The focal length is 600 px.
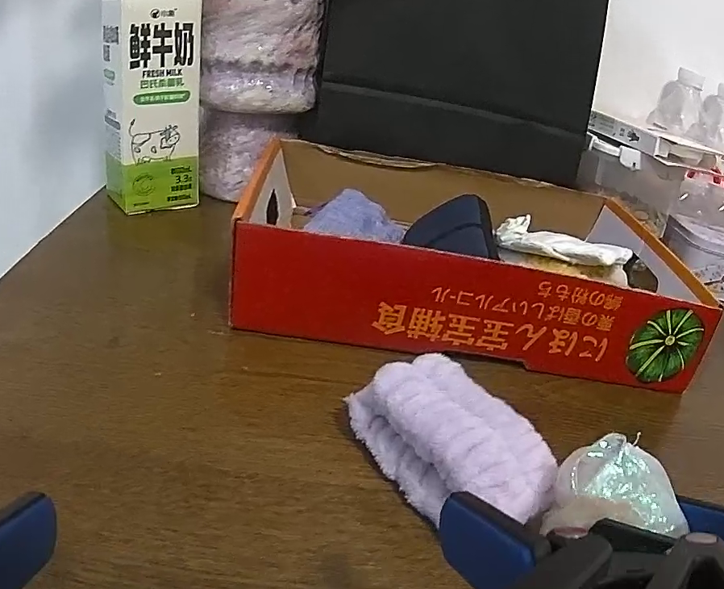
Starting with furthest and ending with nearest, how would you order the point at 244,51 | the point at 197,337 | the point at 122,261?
1. the point at 244,51
2. the point at 122,261
3. the point at 197,337

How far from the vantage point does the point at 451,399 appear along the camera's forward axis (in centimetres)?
25.7

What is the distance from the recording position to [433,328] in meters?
0.356

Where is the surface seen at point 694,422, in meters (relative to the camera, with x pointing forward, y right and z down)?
(0.357, 0.229, 0.078)

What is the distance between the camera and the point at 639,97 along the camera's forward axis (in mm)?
624

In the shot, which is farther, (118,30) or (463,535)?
(118,30)

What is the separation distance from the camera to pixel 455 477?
0.224m

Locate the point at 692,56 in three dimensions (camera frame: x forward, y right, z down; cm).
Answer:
(59.5, 40.0, -28.2)

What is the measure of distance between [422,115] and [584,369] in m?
0.273

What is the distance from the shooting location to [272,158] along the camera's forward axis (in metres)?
0.471

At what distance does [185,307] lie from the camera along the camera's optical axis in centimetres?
37.4

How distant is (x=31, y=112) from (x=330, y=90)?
37.5 cm

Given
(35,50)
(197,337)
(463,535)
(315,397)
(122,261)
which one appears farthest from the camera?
(35,50)

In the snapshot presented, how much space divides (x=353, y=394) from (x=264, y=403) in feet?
0.169

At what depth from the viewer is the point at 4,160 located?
64.2 centimetres

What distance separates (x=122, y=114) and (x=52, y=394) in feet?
0.913

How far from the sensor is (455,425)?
0.238 m

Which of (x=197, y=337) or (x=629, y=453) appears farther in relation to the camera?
(x=197, y=337)

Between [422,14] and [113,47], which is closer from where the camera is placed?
[113,47]

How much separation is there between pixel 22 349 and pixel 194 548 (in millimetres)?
172

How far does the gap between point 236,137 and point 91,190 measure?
0.246 metres

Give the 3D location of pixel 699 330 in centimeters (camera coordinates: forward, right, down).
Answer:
(35.7, 22.8, 1.8)

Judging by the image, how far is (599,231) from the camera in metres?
0.550
